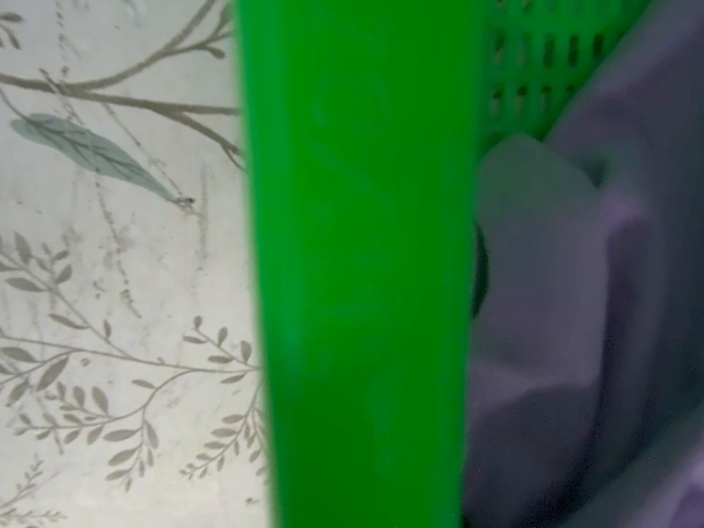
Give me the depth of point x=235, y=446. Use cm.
14.6

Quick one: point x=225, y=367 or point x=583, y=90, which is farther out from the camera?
point x=225, y=367

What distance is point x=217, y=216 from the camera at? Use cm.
13.0

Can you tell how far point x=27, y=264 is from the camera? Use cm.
13.1

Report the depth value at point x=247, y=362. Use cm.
14.0

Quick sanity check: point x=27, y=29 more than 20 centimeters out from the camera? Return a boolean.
False

